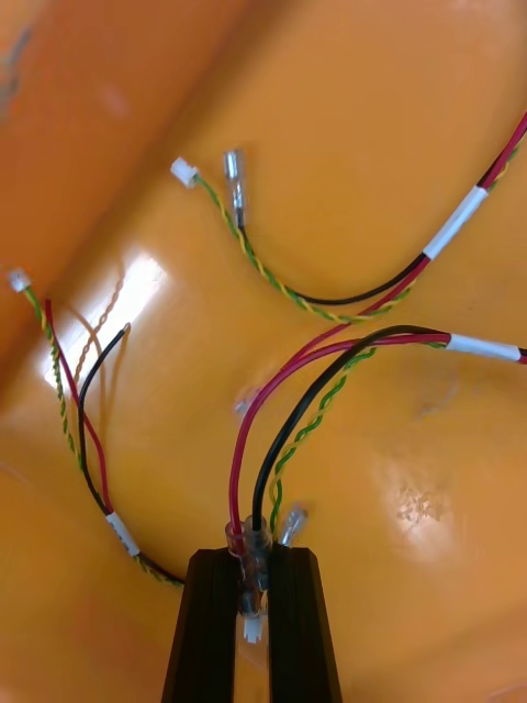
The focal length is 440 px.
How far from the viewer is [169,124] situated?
0.426ft

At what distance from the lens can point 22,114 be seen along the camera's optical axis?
0.082 meters

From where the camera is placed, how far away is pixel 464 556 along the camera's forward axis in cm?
17.3

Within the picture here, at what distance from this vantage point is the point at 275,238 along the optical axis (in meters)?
0.138

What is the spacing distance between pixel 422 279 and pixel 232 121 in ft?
0.247

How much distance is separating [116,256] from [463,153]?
4.44 inches

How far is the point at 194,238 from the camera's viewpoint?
0.143 metres

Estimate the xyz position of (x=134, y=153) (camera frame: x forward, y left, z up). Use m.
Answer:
(0.130, 0.036, 0.060)

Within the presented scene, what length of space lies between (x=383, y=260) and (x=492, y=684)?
0.206 metres

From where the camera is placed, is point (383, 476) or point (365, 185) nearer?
point (365, 185)

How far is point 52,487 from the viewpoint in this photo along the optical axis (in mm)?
195

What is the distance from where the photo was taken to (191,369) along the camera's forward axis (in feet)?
0.526

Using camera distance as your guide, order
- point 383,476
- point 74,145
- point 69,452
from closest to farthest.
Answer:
point 74,145 → point 383,476 → point 69,452

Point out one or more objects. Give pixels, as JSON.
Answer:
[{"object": "cable", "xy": [372, 337]}]

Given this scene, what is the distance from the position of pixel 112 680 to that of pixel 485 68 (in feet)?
0.796

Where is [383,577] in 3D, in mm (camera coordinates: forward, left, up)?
(184, -55, -97)

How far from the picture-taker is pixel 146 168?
137 millimetres
